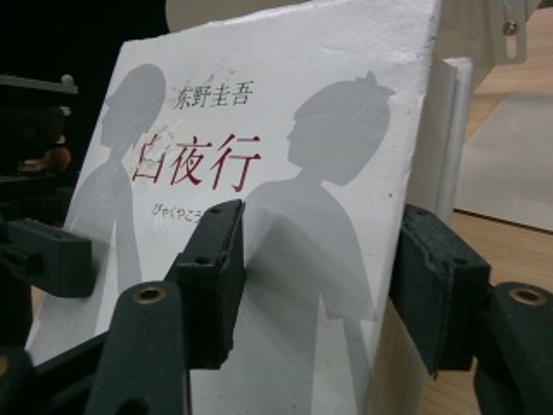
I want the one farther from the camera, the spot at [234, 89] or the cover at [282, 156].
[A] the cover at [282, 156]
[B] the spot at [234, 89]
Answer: B
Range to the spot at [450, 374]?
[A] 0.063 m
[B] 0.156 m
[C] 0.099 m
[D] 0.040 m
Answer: B
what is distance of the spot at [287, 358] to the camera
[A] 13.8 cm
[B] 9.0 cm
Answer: B
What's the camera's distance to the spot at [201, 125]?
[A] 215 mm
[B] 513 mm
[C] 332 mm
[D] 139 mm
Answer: D
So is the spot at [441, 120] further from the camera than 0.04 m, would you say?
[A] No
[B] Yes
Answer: B
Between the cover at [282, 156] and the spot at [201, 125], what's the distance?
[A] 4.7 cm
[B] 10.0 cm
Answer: A
